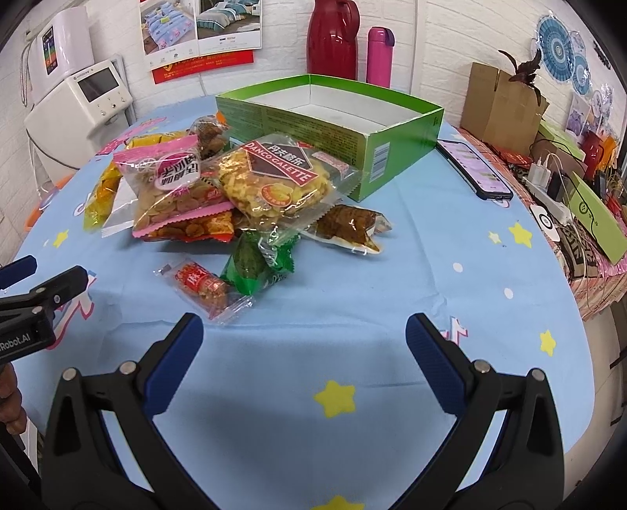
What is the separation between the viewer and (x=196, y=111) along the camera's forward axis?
19.72 inches

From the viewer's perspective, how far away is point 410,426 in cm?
9.9

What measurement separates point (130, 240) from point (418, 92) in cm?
81.9

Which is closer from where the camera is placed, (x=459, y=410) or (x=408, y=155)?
(x=459, y=410)

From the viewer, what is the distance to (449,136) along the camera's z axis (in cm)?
34.5

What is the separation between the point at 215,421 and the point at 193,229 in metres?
0.14

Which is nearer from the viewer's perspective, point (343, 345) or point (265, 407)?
point (265, 407)

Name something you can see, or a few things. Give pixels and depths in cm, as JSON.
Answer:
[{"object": "red candy packet", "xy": [202, 285], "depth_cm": 14.7}, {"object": "table", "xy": [392, 322], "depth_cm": 14.4}, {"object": "green box", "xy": [337, 130], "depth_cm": 19.3}]

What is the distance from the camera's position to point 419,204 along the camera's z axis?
221mm

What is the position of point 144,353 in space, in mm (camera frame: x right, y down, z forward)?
(-112, 75, 131)

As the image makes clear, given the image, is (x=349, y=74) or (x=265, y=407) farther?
(x=349, y=74)

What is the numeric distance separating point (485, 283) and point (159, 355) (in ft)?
0.73

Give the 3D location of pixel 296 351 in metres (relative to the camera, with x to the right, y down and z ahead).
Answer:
(-0.004, 0.063, 0.136)

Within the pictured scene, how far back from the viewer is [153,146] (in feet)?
0.50

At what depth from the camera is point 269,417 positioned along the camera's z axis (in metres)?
0.11

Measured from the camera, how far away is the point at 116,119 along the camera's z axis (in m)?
0.56

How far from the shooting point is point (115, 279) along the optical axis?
17.2 cm

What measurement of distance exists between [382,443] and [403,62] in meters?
0.83
